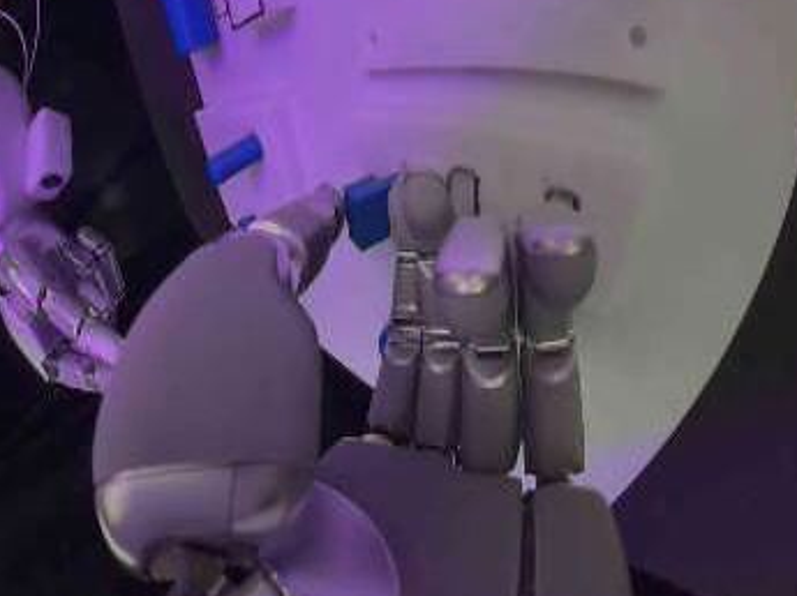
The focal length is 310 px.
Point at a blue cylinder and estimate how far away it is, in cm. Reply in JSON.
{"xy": [222, 167], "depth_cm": 18.5}
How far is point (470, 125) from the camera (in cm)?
10.7
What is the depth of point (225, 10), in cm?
17.3
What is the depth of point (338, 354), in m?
0.301
